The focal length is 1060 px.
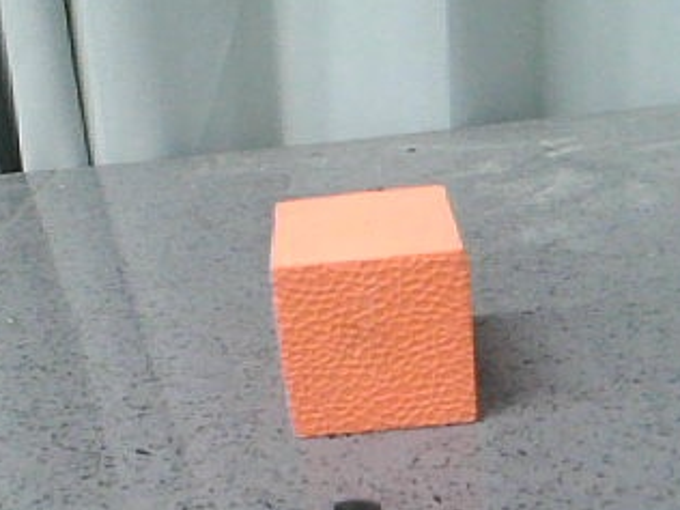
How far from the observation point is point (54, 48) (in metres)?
0.65

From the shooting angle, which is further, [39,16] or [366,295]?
[39,16]

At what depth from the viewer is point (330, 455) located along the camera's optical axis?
325 millimetres

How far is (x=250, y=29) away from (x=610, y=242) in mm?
296

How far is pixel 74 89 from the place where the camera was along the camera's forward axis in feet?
2.18

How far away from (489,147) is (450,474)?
1.121 feet

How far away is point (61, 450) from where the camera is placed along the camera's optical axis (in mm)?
344

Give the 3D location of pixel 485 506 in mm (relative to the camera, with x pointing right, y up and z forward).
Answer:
(40, -70, 292)

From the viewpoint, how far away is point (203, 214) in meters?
0.56

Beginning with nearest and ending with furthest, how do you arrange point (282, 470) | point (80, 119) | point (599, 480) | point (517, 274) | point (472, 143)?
1. point (599, 480)
2. point (282, 470)
3. point (517, 274)
4. point (472, 143)
5. point (80, 119)

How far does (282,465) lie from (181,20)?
401mm

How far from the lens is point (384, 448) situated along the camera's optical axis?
1.069 ft

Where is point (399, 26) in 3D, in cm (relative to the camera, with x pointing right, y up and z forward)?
(3.6, 13.8, 64.8)

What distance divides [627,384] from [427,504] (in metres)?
0.09

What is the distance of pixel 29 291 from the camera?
1.585 feet

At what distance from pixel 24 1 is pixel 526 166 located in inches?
12.29

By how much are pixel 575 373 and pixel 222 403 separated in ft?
0.40

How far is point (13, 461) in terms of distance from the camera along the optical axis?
34.1cm

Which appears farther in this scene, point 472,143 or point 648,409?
point 472,143

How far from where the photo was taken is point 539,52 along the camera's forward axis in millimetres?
675

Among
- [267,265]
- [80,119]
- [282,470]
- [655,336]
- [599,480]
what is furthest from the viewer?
[80,119]

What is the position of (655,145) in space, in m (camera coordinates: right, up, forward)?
(0.172, 0.060, 0.587)

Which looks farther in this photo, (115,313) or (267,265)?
(267,265)
